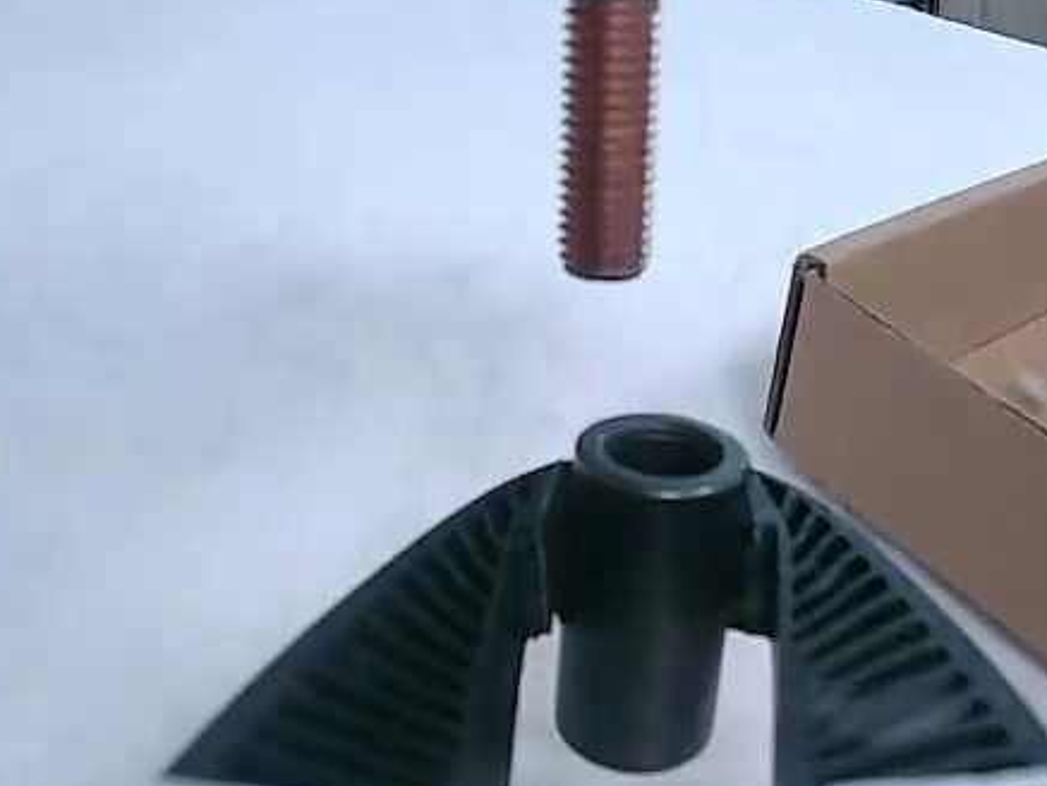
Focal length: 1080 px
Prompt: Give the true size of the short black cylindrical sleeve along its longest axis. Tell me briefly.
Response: About 3.9 centimeters.

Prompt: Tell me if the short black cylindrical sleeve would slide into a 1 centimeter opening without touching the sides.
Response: no

